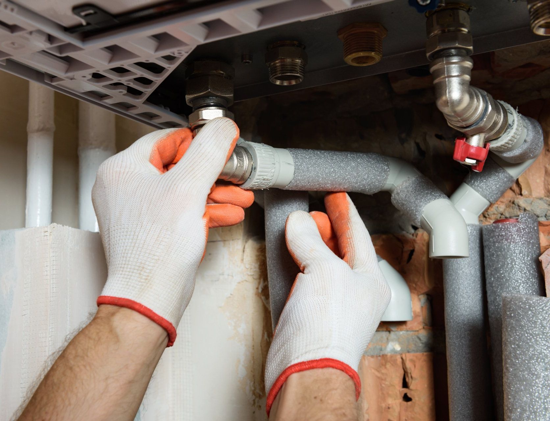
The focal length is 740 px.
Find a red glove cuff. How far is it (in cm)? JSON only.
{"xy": [311, 367], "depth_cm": 63.8}
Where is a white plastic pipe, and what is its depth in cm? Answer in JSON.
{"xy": [39, 156], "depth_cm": 83.3}
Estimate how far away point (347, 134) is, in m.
0.86
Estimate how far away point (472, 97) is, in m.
0.65
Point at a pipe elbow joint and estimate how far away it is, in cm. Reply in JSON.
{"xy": [445, 229], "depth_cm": 71.1}
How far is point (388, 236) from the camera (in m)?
0.83
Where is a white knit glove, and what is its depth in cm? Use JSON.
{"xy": [164, 217], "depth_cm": 66.2}
